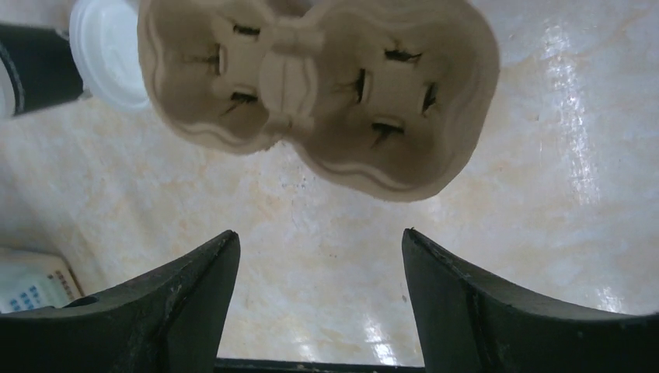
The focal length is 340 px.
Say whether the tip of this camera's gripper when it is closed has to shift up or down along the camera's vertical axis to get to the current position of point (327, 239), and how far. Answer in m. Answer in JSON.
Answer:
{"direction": "down", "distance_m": 0.028}

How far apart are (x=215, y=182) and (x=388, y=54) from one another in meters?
0.228

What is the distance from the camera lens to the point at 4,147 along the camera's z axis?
0.485m

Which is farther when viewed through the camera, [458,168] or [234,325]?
[234,325]

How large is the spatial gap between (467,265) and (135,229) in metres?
0.450

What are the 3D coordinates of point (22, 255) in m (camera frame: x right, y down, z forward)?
(-0.513, 0.111, 0.556)

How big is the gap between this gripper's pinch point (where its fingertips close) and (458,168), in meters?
0.079

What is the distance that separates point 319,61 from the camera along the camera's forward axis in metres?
0.185

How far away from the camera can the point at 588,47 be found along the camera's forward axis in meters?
0.195

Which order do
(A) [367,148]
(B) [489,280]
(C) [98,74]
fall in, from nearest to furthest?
(B) [489,280] → (A) [367,148] → (C) [98,74]

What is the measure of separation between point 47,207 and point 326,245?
46.2cm

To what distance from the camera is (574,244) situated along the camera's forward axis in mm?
240

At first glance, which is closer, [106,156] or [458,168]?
[458,168]

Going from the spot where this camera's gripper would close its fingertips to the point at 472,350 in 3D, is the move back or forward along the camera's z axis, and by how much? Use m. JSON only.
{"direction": "back", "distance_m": 0.070}

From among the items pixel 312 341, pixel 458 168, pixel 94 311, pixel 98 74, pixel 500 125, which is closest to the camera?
pixel 94 311

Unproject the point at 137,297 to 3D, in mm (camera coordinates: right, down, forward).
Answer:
(-44, 25, 76)

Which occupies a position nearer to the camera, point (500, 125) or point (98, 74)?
point (500, 125)

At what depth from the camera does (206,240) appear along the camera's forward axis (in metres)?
0.392

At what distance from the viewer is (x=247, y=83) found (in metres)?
0.245

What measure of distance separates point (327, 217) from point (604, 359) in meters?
0.270

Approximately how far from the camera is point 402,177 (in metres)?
0.189

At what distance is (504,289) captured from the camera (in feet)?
0.277

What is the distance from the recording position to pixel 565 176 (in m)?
0.225

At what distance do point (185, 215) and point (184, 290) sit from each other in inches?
12.83

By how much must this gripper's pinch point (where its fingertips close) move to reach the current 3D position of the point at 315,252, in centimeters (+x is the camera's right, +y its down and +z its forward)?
(-1.0, 4.3, 18.7)

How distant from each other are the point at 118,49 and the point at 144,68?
9.0 centimetres

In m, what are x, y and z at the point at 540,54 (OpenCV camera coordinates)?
(0.130, -0.083, 0.205)
